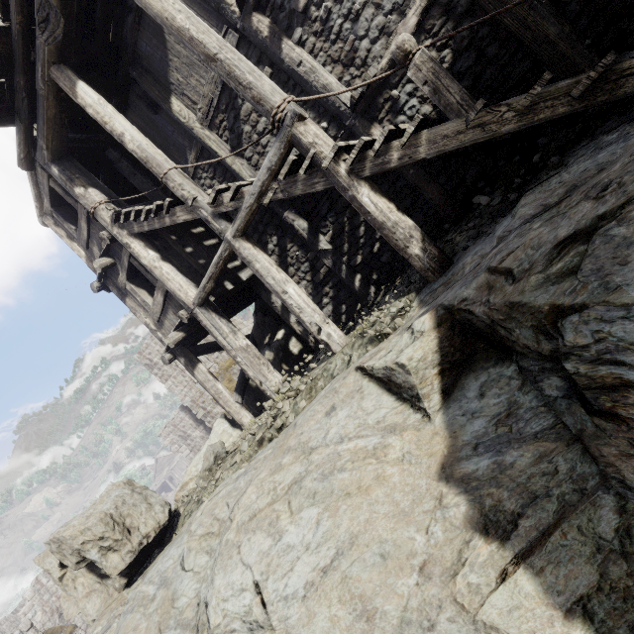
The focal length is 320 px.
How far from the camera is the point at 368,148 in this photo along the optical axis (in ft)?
14.7

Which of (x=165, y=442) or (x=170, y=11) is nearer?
(x=170, y=11)

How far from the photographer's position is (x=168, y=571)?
514 cm

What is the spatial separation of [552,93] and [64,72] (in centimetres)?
813

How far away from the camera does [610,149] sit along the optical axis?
9.43 ft

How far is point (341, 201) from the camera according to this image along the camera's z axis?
6.99 metres

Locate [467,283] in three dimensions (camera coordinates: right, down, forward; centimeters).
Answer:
(165, -36, 348)

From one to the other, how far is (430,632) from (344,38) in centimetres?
794

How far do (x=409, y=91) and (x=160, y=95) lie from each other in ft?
19.5

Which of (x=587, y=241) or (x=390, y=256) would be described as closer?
(x=587, y=241)

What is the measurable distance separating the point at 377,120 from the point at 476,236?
317 centimetres

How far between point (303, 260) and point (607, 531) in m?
7.09

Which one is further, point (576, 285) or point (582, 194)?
point (582, 194)

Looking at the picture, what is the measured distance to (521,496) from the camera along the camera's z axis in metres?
2.35

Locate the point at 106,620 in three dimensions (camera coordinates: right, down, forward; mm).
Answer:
(-3842, 5541, 5785)

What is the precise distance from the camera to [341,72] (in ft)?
19.4

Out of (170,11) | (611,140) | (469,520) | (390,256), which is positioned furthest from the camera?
(390,256)

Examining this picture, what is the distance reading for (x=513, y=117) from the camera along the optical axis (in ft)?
11.3

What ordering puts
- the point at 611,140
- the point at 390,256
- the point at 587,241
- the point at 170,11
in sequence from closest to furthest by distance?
the point at 587,241
the point at 611,140
the point at 170,11
the point at 390,256

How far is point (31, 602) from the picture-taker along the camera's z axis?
65.1ft

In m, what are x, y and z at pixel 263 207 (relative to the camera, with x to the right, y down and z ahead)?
(-1.36, -2.76, 7.98)

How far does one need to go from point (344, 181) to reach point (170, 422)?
2500 centimetres

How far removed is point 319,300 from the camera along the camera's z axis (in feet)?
27.9
